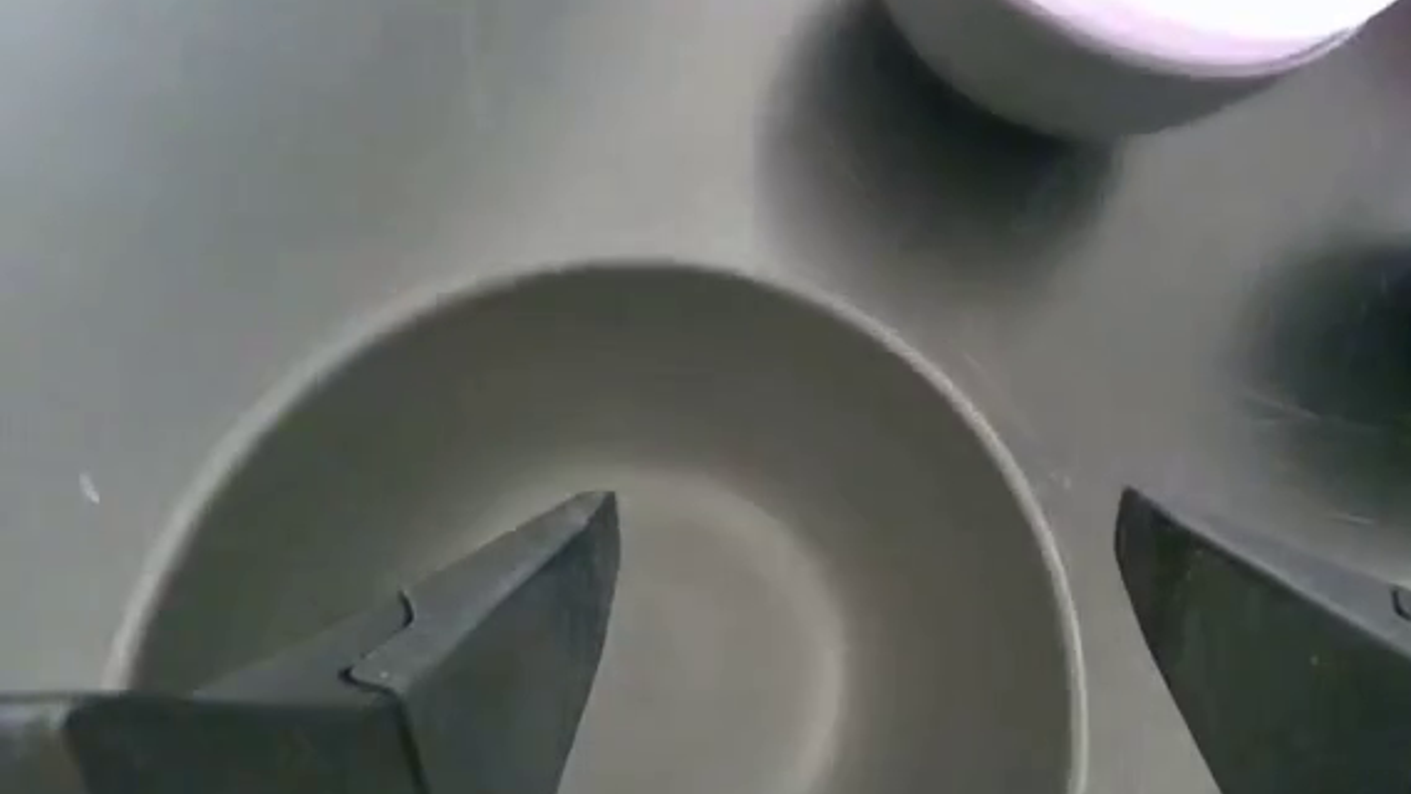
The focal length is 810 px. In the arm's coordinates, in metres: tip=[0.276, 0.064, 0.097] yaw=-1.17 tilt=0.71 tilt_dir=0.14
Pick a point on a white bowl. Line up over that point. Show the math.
White bowl: pixel (1099, 35)
Spot straight below the gripper: (748, 595)
Gap right in the picture: about 0.066 m
Gap up in the picture: about 0.121 m
Picture right, in the arm's axes = (cos(yaw), sin(yaw)) = (cos(-1.17), sin(-1.17)) = (0.390, -0.921)
Picture up, in the arm's axes = (-sin(yaw), cos(yaw)) = (0.921, 0.390)
Move = gap right * picture right + gap up * picture up = 0.066 * (0.390, -0.921) + 0.121 * (0.921, 0.390) = (0.137, -0.014) m
New position = tip + move = (0.276, 0.064) + (0.137, -0.014) = (0.413, 0.050) m
Distance to move = sqrt(0.137^2 + (-0.014)^2) = 0.138 m
Lined up before moving (within 0.02 m)? 0.138 >= 0.02, so no
